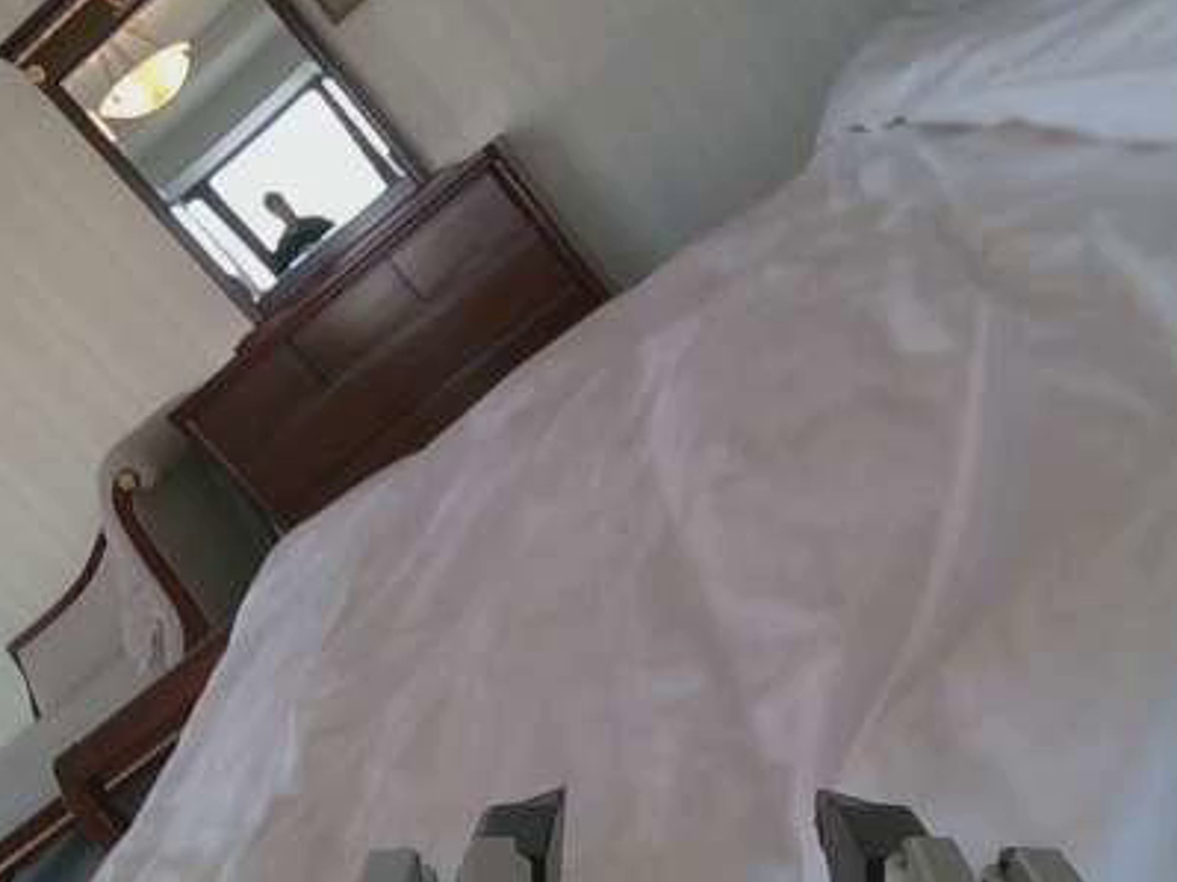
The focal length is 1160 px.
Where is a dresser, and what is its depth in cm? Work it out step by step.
Position in the image: (464, 278)
Endpoints: (228, 470), (548, 213)
Span in pixels = √((548 - 228)² + (470 - 213)²) = 410 px
True span ≈ 111.1 cm
Distance from the camera = focal length × true span / span in pixels = 1160 × 111.1 / 410 = 314.3 cm
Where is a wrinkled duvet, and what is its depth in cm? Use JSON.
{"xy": [1095, 476], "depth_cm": 52.4}
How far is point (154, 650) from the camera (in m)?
3.198
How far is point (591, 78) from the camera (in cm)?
327.6
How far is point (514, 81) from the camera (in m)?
3.264
